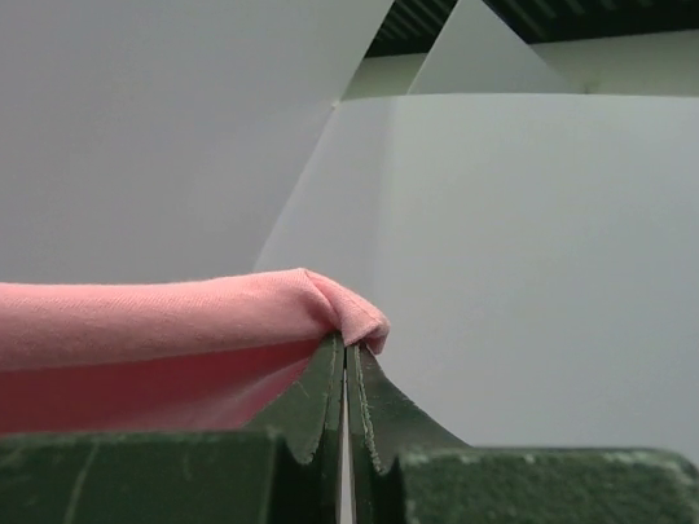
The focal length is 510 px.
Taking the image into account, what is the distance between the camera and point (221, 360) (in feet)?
0.514

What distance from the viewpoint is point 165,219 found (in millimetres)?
684

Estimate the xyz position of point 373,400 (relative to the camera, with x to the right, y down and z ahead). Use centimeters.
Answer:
(0.4, 2.6, 9.3)

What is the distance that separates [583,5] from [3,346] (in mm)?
3748

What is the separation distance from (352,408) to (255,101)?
716 mm

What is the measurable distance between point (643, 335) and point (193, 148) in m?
0.576

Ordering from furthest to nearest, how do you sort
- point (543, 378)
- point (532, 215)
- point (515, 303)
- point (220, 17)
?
point (220, 17)
point (532, 215)
point (515, 303)
point (543, 378)

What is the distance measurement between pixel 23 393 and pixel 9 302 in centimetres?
2.9

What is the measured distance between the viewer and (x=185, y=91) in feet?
2.203

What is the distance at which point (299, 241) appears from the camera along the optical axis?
29.37 inches

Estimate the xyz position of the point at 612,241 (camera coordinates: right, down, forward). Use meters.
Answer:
(0.212, -0.017, 0.409)

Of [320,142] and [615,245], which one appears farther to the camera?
[320,142]

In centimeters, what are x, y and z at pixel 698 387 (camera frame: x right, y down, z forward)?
(22.4, 8.1, 32.0)

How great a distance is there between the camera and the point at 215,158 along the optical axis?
0.718m

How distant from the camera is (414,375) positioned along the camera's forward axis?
1.573ft

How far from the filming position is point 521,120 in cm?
54.5

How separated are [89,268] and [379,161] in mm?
397

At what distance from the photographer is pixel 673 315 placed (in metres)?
0.351

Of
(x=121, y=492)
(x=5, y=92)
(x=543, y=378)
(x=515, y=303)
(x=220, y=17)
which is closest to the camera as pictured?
(x=121, y=492)

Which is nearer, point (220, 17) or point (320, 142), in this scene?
point (220, 17)

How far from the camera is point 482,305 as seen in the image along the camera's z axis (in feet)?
1.532

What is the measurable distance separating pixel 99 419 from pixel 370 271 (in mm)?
457
